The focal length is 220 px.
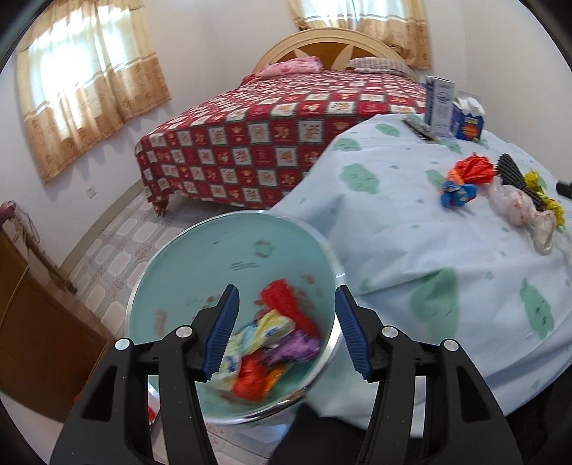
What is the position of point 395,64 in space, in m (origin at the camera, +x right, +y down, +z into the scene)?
(1.055, -1.658, 1.462)

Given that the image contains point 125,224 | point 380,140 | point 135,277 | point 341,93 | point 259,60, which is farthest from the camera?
point 259,60

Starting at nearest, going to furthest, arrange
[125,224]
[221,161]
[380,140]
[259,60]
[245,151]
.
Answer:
[380,140] → [245,151] → [221,161] → [125,224] → [259,60]

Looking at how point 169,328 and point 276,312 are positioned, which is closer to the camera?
point 169,328

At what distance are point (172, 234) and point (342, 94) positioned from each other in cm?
120.6

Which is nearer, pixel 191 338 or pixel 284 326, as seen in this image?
pixel 191 338

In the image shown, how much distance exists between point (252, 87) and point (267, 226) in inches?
64.99

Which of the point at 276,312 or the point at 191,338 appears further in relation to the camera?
the point at 276,312

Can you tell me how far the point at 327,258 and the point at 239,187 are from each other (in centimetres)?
86.1

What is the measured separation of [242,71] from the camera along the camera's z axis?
89.85 inches

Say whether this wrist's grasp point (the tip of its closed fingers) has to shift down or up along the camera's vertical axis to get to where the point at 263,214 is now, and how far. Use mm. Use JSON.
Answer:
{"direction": "up", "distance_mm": 59}

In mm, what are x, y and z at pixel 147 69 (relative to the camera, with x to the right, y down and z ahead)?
(-1402, -1667, 1407)

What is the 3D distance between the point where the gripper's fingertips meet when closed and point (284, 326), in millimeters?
157

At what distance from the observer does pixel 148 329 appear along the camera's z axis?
0.194 meters

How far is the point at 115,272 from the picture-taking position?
1101 millimetres

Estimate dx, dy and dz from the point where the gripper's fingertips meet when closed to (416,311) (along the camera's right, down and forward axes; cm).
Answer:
(10.5, 2.6, 1.7)

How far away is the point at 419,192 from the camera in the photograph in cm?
22.5

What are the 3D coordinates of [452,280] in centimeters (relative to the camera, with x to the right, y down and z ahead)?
(12.9, 3.5, 13.3)

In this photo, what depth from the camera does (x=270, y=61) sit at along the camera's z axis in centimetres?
206.9

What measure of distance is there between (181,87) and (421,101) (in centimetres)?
250.7

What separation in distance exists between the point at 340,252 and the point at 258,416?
176 millimetres

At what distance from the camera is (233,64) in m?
2.219

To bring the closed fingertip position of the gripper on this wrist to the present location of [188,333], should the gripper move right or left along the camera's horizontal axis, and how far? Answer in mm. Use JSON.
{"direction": "left", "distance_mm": 36}

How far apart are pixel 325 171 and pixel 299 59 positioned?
2.330 metres

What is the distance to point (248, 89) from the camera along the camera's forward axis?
4.512ft

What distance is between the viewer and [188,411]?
0.128 ft

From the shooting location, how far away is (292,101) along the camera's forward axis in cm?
68.8
